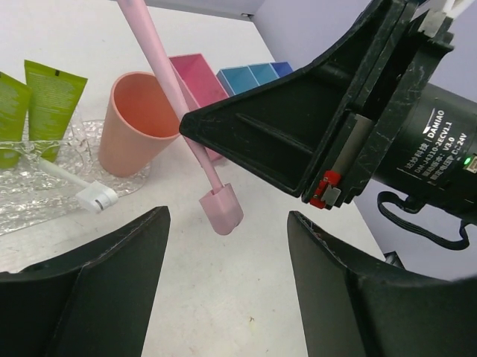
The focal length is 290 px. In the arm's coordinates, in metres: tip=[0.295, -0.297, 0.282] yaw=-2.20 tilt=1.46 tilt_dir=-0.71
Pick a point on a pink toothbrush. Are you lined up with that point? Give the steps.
Pink toothbrush: at (220, 204)
Going straight down, the gripper lands at: (101, 292)
Gap right in the image ≈ 0.012 m
Gap up in the image ≈ 0.020 m
Image right, in the arm's axes = (cos(yaw), sin(yaw)) = (cos(-2.20), sin(-2.20)) = (-0.589, -0.808)
Image up, in the arm's axes = (-sin(yaw), cos(yaw)) = (0.808, -0.589)
Move = gap right × image right + gap up × image up = 0.012 × (-0.589, -0.808) + 0.020 × (0.808, -0.589) = (0.009, -0.021) m
New position = tip + move = (0.295, -0.297) + (0.009, -0.021) = (0.304, -0.318) m
Distance to move = √(0.009² + (-0.021)²) = 0.023 m
Lined up (within 0.02 m)? 0.023 ≥ 0.02, so no
